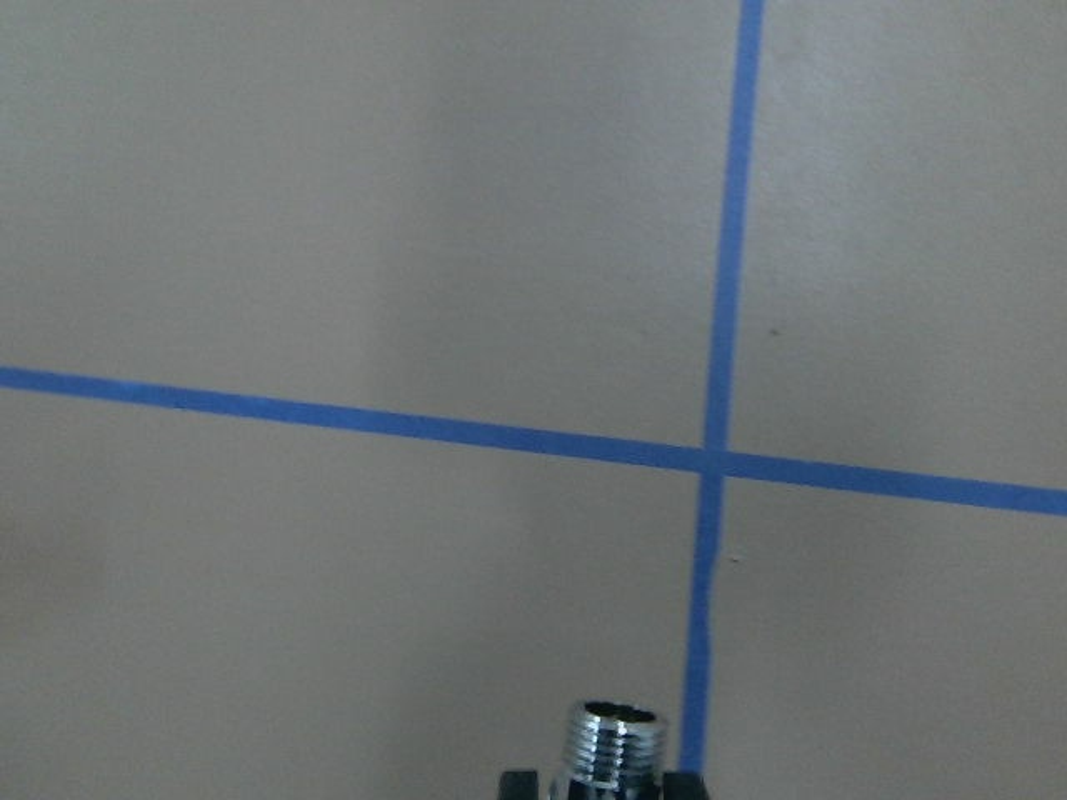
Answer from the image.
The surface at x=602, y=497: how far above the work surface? Approx. 0.000m.
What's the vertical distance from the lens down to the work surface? Approx. 0.329m.
